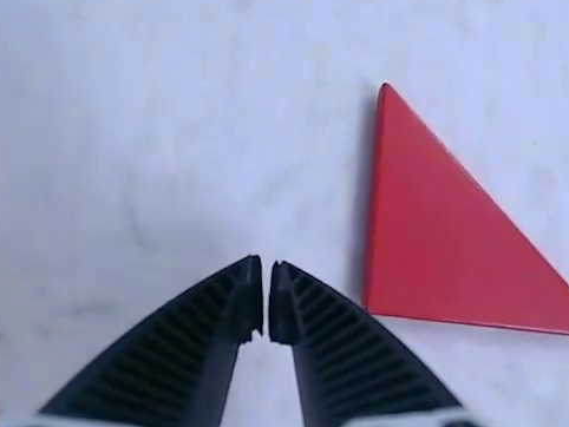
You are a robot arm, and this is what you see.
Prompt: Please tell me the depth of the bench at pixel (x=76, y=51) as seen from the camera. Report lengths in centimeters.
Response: 16.9 cm.

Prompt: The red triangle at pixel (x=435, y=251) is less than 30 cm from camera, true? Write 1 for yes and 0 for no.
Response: 1

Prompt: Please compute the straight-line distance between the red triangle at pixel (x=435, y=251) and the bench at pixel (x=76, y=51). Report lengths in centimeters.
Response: 12.8 cm.

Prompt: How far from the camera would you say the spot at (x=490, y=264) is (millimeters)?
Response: 156 mm.

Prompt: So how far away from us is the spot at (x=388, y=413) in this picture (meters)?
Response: 0.084 m.

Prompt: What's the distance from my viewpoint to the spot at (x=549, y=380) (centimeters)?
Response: 15.7 cm.

